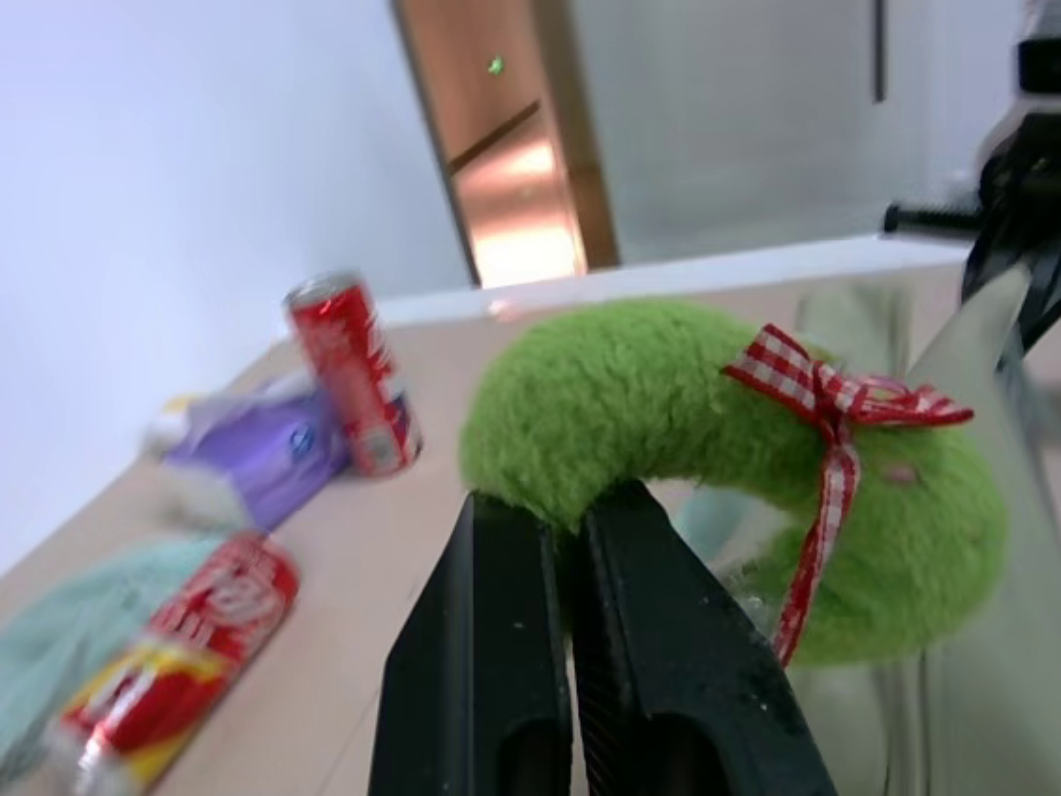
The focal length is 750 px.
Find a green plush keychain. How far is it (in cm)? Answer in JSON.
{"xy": [633, 389], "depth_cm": 8.3}
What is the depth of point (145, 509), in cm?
58.8
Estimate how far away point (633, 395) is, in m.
0.083
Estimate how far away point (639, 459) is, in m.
0.084
